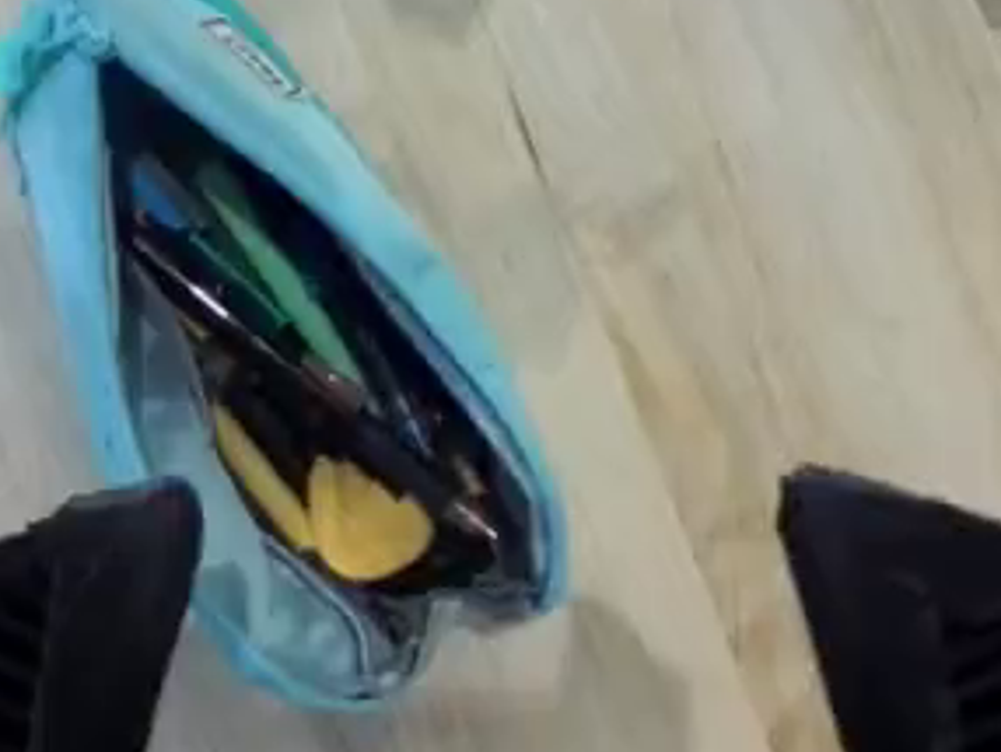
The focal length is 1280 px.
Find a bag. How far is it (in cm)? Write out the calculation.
Position in the image: (138, 68)
Edge pixels: (84, 415), (402, 211)
Size in the image = √((402 - 84)² + (415 - 211)²) = 378 px
Real size ≈ 9.8 cm
Distance from the camera = focal length × real size / size in the image = 1280 × 9.8 / 378 = 33.2 cm
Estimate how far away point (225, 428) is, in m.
0.38
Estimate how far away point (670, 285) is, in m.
0.44
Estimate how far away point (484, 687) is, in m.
0.41
